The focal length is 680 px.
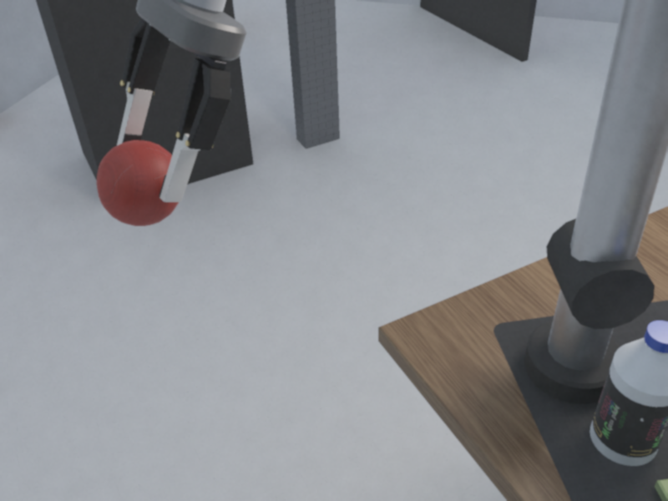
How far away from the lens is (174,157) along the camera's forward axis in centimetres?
57.3

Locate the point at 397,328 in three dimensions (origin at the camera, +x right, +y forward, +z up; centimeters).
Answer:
(8.3, 88.5, -10.1)

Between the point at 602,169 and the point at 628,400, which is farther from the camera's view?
the point at 628,400

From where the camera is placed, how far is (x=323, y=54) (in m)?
2.518

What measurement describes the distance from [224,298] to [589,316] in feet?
4.888

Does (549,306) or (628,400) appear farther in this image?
(549,306)

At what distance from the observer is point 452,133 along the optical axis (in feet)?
9.123

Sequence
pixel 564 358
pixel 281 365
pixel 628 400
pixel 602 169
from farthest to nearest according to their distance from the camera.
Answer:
pixel 281 365 → pixel 564 358 → pixel 628 400 → pixel 602 169

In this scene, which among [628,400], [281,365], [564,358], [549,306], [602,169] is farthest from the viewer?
[281,365]

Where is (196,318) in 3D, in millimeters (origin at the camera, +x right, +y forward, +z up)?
(-402, 2003, -199)

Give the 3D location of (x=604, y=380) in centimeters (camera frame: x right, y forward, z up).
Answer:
(30.2, 76.4, -14.5)

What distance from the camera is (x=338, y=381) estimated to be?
1803 millimetres

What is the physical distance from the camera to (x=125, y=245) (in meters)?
2.281

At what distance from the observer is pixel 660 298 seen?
91.1cm

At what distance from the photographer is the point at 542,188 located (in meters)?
2.456

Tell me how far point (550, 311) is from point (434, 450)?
0.832 meters

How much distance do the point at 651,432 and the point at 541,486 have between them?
122 millimetres

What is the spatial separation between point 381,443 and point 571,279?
1.058 meters

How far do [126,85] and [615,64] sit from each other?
428 mm

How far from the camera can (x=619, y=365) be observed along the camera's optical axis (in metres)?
0.671

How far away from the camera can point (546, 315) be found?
0.894 m

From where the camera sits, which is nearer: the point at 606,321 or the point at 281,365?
the point at 606,321

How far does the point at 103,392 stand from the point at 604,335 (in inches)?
55.86
